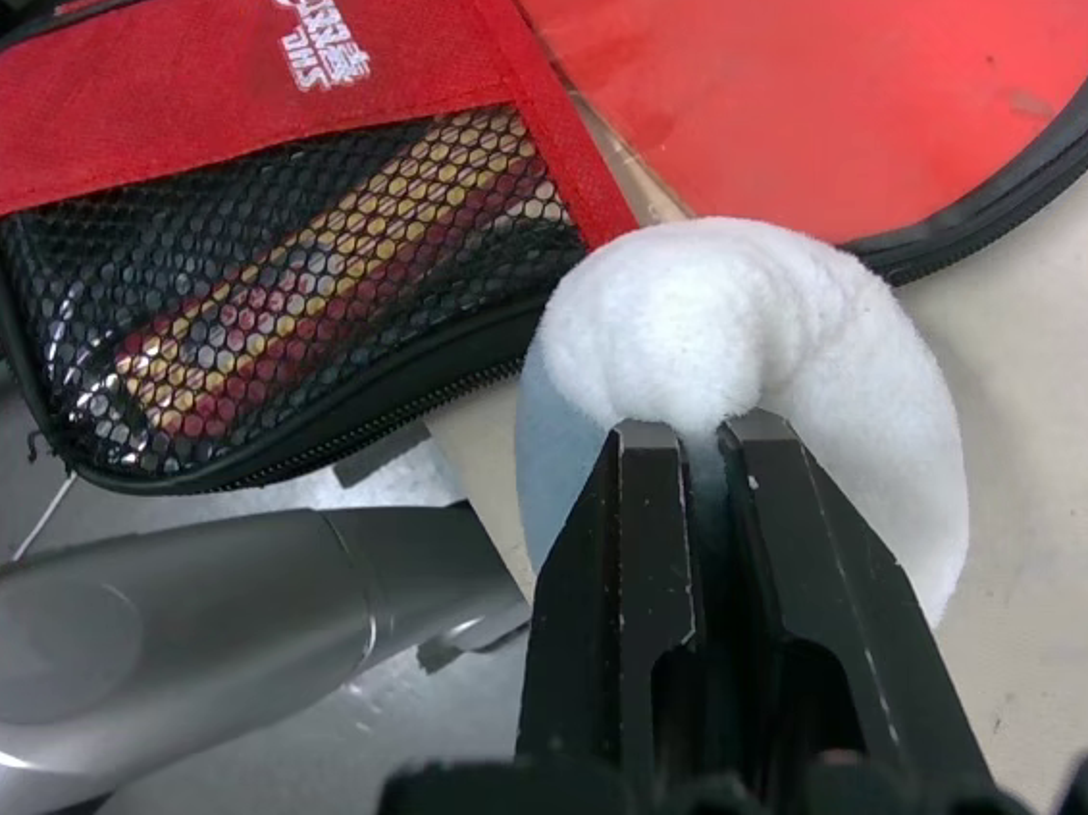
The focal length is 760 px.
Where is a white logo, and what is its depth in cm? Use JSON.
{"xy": [324, 54], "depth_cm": 18.2}
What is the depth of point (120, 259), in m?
0.18
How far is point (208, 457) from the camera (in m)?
0.17
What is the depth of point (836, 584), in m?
0.07
